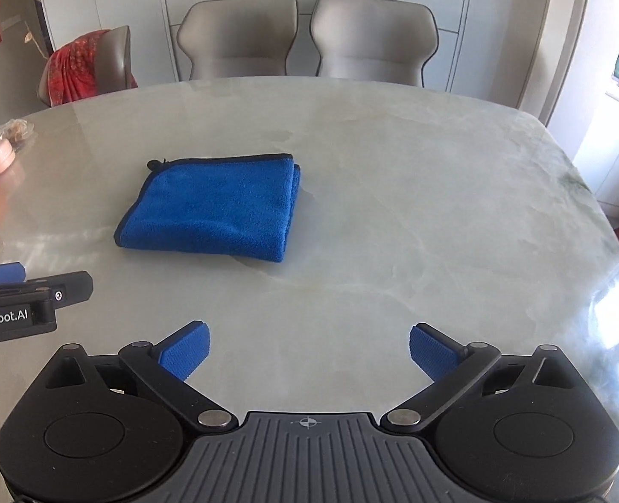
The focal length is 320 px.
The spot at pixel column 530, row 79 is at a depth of 102.5 centimetres.
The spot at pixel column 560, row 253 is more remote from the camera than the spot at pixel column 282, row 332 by 5.5 centimetres.
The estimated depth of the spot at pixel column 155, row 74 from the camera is 123.3 centimetres.
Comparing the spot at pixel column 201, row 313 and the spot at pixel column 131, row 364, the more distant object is the spot at pixel column 201, row 313.
